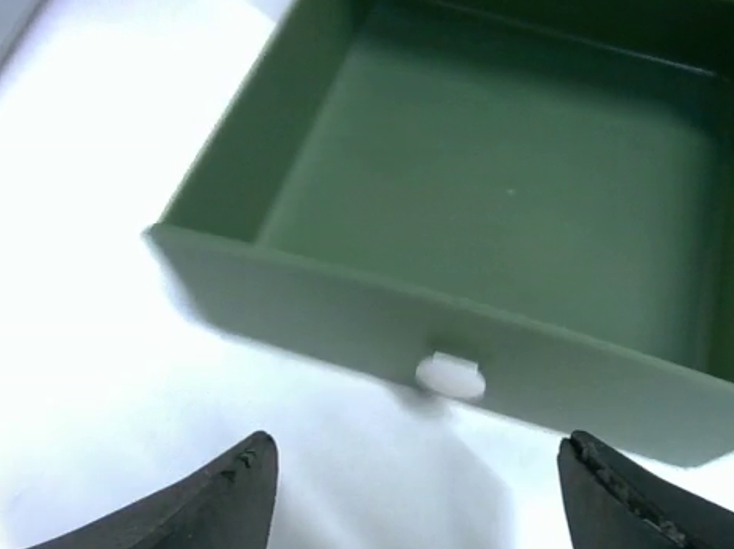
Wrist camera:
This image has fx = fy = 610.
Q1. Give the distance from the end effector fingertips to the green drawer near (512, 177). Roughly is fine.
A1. 15 cm away.

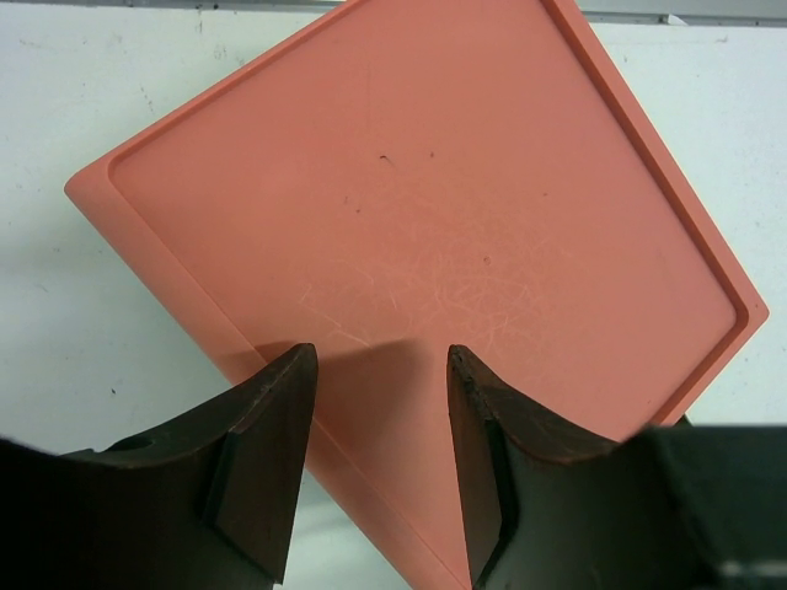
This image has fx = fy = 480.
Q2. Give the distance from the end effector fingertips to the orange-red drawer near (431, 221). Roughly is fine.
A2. 5 cm away.

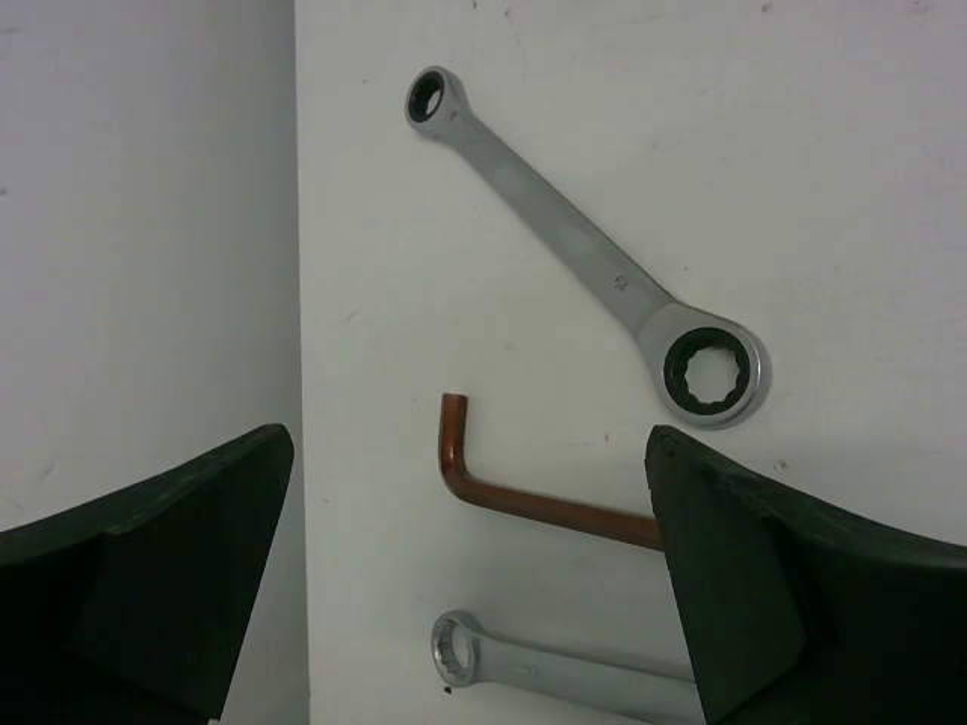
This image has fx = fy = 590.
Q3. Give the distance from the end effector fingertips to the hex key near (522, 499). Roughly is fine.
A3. 9 cm away.

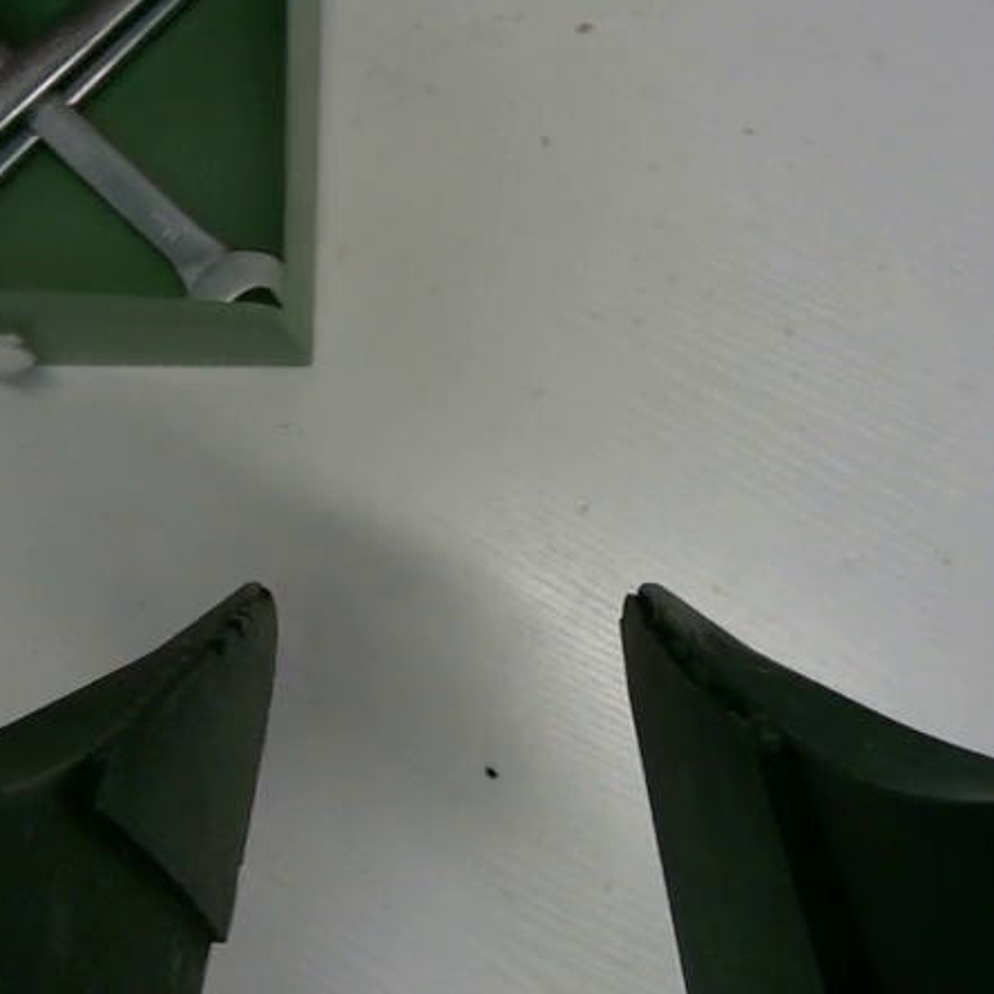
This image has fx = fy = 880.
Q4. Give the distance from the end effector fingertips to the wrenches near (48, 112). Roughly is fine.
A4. 24 cm away.

